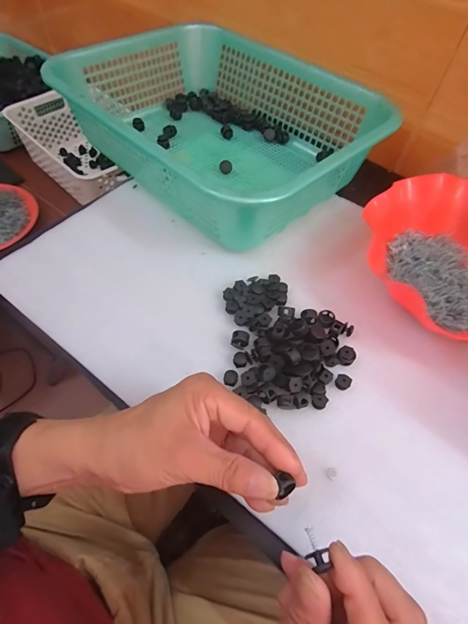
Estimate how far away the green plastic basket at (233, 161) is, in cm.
48.4
